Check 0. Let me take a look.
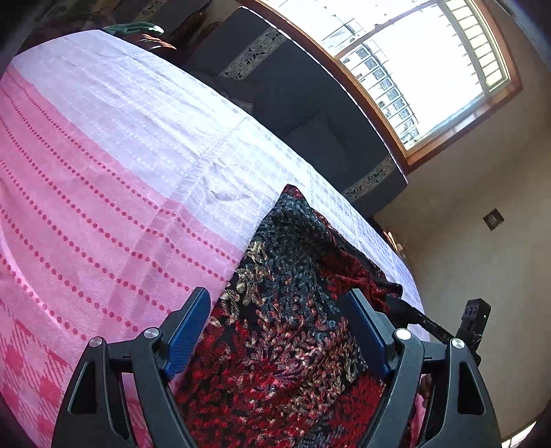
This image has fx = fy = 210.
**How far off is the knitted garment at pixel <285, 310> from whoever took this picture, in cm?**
17.0

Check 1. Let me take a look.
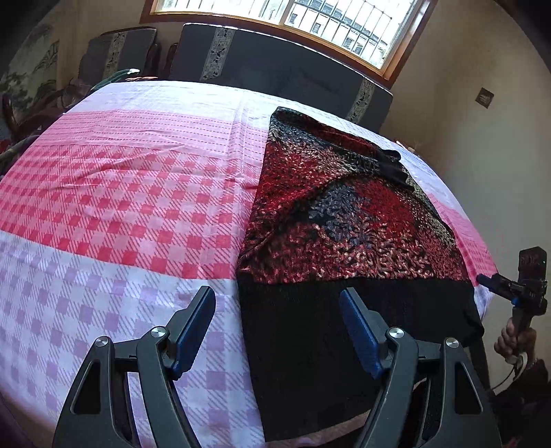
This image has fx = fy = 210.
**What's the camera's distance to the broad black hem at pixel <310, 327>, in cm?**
15.0

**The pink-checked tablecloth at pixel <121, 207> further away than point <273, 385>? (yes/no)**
yes

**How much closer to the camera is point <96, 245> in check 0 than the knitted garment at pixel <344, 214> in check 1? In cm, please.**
16.6

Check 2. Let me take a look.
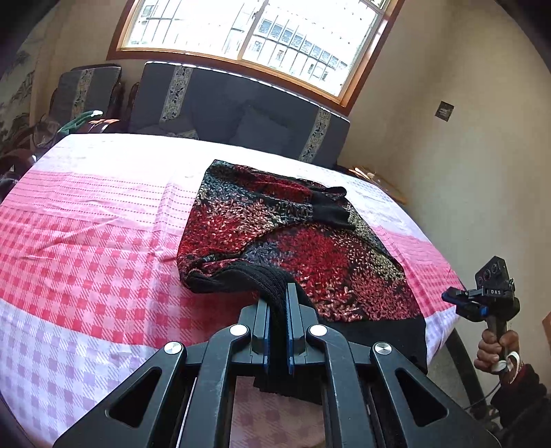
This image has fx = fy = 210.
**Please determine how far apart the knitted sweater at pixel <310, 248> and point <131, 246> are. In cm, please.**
28.4

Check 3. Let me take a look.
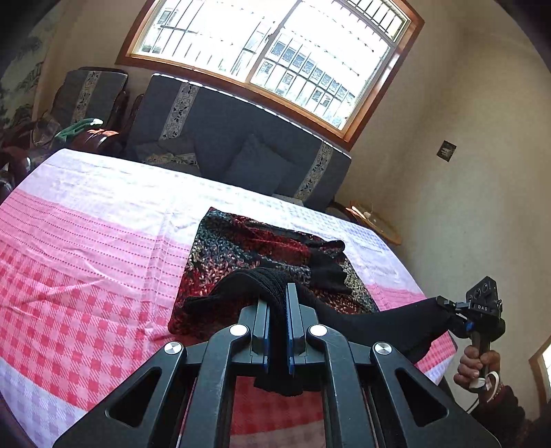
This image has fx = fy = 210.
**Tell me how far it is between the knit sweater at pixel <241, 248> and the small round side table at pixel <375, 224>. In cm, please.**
134.2

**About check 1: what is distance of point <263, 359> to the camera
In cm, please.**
12.5

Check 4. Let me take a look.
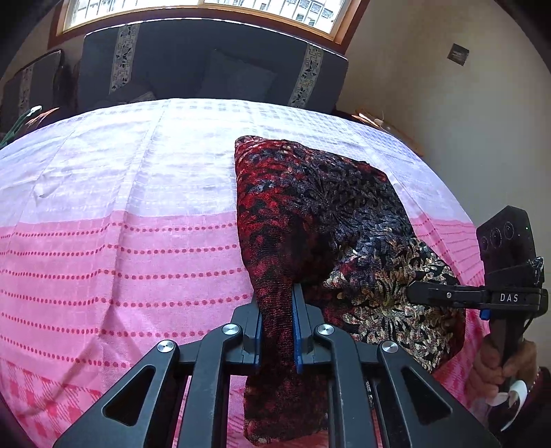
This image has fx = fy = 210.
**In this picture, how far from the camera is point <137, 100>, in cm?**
70.7

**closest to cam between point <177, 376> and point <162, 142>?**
point <177, 376>

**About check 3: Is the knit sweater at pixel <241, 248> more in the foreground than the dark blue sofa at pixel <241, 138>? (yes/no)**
yes

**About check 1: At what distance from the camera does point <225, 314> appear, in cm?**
13.6

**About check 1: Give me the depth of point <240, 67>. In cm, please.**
97.8

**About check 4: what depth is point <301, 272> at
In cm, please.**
11.9

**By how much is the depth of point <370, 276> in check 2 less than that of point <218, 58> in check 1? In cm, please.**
53.5

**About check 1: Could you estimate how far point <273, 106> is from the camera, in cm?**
46.6

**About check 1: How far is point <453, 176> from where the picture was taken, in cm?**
132.0

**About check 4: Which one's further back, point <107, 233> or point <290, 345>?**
point <107, 233>

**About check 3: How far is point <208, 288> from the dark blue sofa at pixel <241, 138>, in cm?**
113.5

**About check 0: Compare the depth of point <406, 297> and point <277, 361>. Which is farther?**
point <406, 297>

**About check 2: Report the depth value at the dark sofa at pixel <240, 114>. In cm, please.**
118.7

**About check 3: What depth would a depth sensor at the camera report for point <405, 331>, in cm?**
23.7

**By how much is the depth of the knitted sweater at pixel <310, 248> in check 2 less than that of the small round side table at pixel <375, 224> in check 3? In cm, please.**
109.8

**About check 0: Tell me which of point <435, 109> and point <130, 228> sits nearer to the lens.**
point <130, 228>

